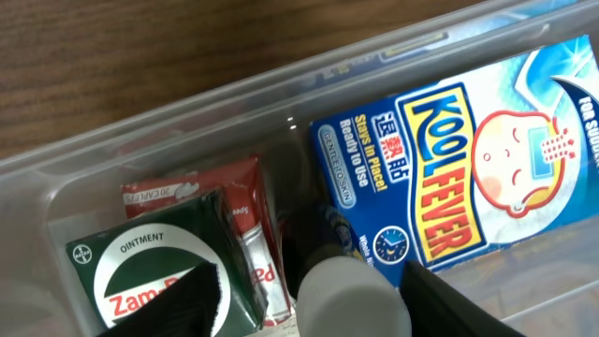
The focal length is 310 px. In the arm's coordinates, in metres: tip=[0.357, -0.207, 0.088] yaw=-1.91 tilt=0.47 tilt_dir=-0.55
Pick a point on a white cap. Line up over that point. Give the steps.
White cap: at (350, 302)
Spot straight below the gripper: (298, 276)
Gap right in the picture ≈ 0.009 m
Gap up in the picture ≈ 0.003 m
Picture right, in the arm's axes = (cos(yaw), sin(yaw)) = (cos(-1.91), sin(-1.91)) = (-0.333, -0.943)
Picture up, in the arm's axes = (-sin(yaw), cos(yaw)) = (0.943, -0.333)
Move = gap right * picture right + gap up * picture up = 0.009 * (-0.333, -0.943) + 0.003 * (0.943, -0.333) = (0.000, -0.009) m
Goal = tip + move = (0.357, -0.207) + (0.000, -0.009) = (0.357, -0.216) m
Distance to move = sqrt(0.000^2 + (-0.009)^2) = 0.009 m
Lined up before moving (within 0.02 m)? 0.009 < 0.02, so yes
